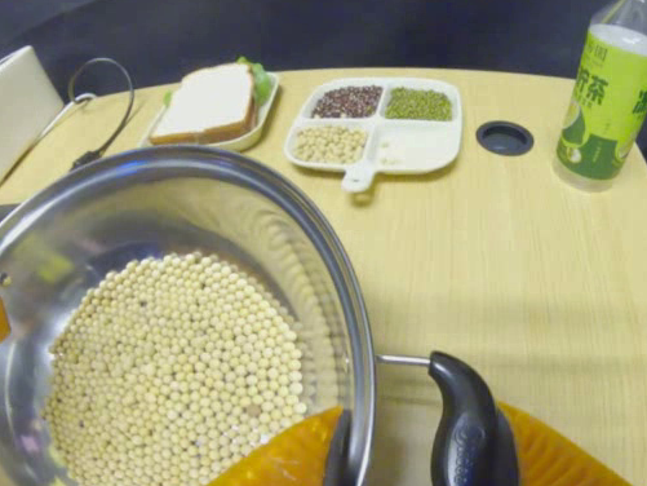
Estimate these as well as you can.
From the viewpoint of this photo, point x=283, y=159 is 39.1 centimeters away.
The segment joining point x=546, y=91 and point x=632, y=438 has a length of 42.2 centimeters.
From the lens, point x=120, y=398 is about 21.9 centimeters away.
